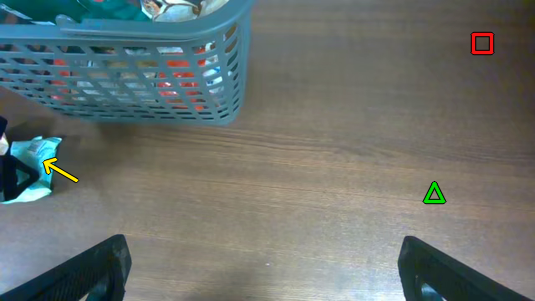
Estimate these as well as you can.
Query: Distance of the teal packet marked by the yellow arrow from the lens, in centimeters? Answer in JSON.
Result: {"value_cm": 48.0}
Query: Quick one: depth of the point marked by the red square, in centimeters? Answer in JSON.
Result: {"value_cm": 56.3}
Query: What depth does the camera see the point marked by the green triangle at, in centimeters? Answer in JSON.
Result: {"value_cm": 45.6}
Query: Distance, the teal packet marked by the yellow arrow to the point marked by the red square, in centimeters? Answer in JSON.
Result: {"value_cm": 88.8}
